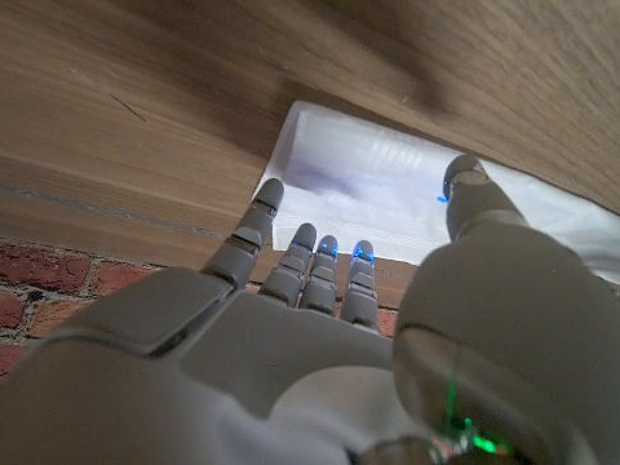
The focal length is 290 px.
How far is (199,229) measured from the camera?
35.8 centimetres

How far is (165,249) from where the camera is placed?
1.507ft

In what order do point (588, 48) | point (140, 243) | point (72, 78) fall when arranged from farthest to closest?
1. point (140, 243)
2. point (72, 78)
3. point (588, 48)

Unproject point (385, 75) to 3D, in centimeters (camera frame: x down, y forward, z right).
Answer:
(-6.6, 12.9, 3.5)

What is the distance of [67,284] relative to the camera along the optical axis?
1.708ft

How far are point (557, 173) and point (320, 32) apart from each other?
0.552 feet

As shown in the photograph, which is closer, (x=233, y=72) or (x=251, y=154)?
(x=233, y=72)

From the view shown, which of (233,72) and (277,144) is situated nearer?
(233,72)

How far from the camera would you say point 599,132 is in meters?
0.136

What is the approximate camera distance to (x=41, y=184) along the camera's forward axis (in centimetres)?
29.6

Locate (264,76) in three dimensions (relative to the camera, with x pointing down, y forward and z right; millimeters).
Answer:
(-68, 142, -21)

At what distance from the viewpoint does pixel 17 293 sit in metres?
0.496

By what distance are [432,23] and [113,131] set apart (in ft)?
0.643

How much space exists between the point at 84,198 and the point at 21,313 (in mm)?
317

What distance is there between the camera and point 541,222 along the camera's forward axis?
0.728ft

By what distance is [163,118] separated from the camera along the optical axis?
0.182 metres

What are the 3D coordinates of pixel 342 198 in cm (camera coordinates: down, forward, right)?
(-2.6, 23.7, 2.8)

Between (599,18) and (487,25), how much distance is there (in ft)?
0.124

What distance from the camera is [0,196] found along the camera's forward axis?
1.106 feet

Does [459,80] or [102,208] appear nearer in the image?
[459,80]

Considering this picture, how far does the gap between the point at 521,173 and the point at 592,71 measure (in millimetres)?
73

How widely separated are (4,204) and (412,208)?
17.16 inches

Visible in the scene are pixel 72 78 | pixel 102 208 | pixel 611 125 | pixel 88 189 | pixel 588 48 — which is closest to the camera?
pixel 588 48
